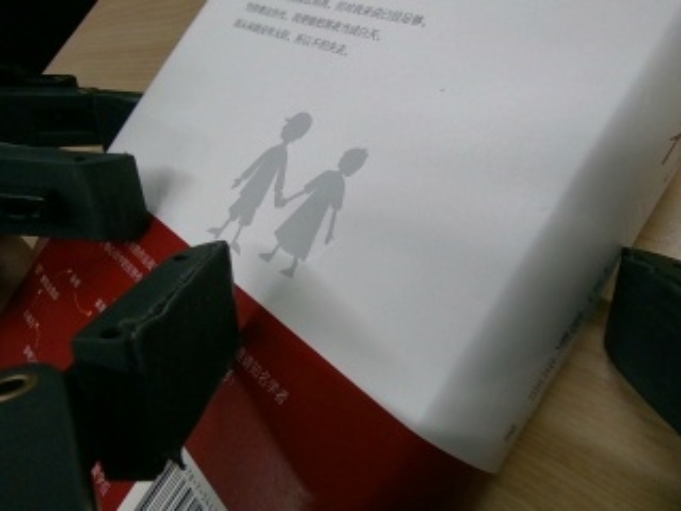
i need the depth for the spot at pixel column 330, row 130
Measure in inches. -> The camera is separated from the spot at pixel column 330, row 130 by 4.1 in.
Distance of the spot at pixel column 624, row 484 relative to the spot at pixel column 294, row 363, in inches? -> The direct distance between the spot at pixel column 294, row 363 and the spot at pixel column 624, row 484 works out to 2.7 in.
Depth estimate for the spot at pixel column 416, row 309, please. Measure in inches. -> The distance from the camera to the spot at pixel column 416, row 309 is 3.2 in.
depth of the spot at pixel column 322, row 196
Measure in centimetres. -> Looking through the camera, the spot at pixel column 322, row 196 is about 10.0 cm away.
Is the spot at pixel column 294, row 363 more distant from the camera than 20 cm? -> No
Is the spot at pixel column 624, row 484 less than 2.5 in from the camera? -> No
